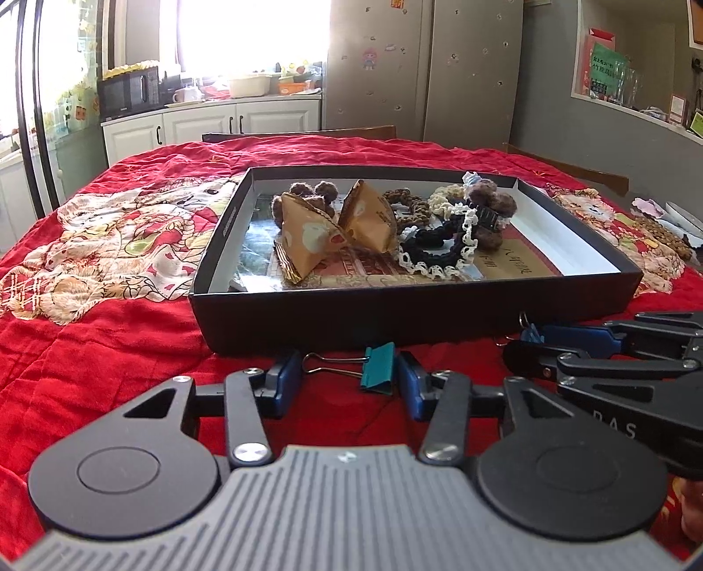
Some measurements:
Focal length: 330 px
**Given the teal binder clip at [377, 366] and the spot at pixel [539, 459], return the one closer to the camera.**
spot at pixel [539, 459]

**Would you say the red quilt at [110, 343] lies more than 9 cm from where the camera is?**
Yes

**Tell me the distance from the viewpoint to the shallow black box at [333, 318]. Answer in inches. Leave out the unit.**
6.2

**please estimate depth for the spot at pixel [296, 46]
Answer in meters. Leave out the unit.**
1.682

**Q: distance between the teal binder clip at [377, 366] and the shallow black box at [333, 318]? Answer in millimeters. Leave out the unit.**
32

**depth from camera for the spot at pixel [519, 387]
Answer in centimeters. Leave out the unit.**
8.8

